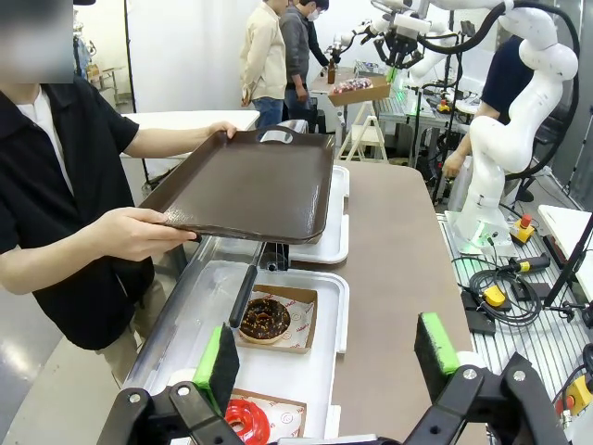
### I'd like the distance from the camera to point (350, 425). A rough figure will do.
Roughly 17 inches.

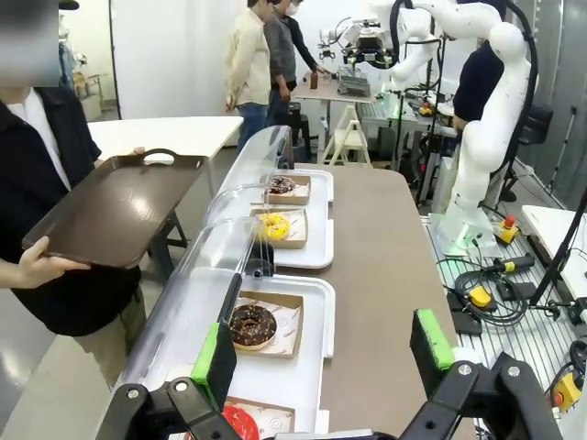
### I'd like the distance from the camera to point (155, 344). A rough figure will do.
Roughly 20 inches.

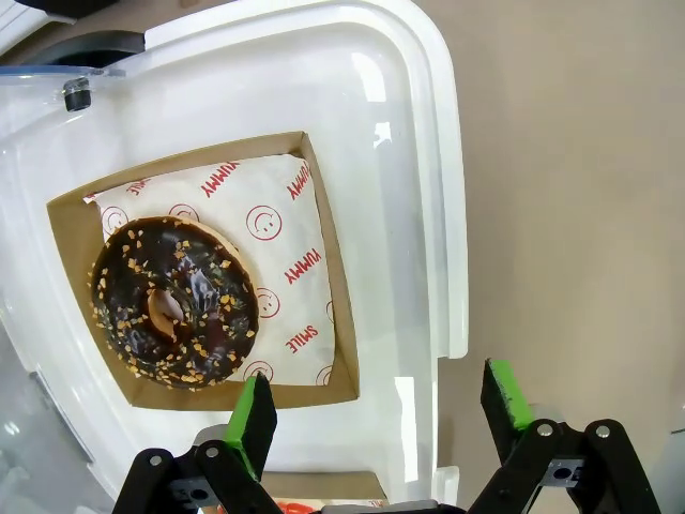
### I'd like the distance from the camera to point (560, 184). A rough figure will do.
Roughly 7 inches.

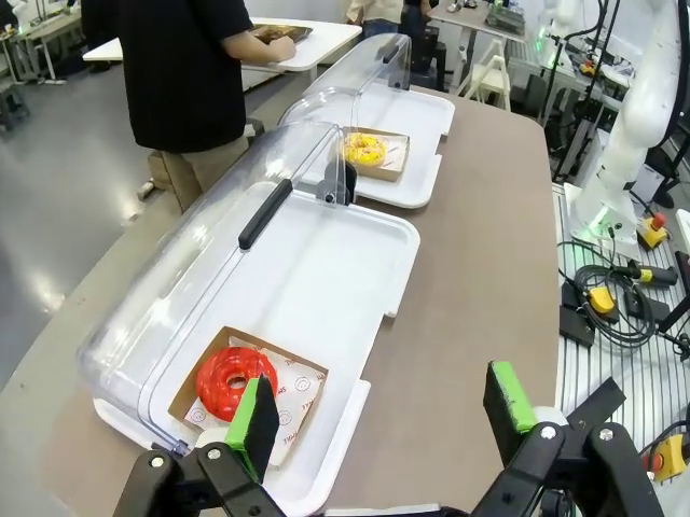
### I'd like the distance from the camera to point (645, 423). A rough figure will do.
Roughly 22 inches.

